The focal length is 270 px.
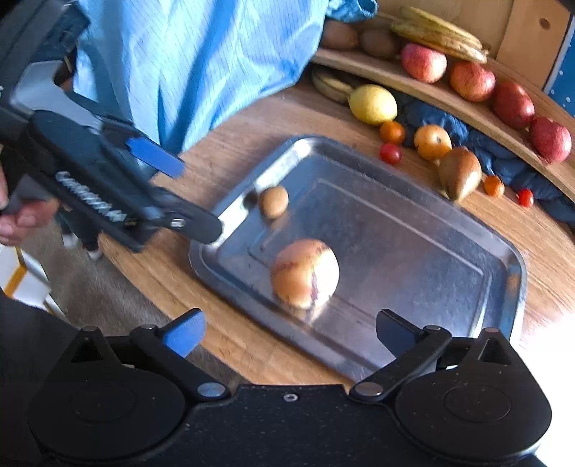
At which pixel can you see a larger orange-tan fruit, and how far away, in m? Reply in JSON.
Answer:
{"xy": [304, 274], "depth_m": 0.176}

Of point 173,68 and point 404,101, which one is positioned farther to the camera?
point 404,101

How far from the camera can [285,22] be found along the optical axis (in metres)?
0.266

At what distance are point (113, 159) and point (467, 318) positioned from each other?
0.277 m

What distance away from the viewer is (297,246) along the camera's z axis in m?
0.190

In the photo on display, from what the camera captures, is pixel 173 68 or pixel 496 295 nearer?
pixel 496 295

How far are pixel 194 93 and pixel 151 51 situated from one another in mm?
88

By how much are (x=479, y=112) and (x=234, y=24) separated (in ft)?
1.067

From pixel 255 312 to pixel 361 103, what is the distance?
0.908ft

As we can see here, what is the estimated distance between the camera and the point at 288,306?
20.5cm

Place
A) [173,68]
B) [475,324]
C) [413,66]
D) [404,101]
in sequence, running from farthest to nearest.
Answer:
[404,101], [413,66], [173,68], [475,324]

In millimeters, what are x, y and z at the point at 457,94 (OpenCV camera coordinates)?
(233, -214, 278)

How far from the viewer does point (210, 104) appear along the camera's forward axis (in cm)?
27.2

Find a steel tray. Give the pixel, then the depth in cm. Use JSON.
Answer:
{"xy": [503, 259], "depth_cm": 22.4}

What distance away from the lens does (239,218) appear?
242mm

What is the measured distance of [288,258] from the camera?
18.5 centimetres

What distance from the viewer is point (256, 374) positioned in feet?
0.590

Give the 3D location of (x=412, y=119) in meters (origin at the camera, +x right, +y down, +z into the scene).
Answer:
(0.161, -0.169, 0.302)

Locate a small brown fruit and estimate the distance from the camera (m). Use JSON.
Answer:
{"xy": [274, 202], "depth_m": 0.231}

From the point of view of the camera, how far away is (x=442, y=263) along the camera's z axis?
0.226m
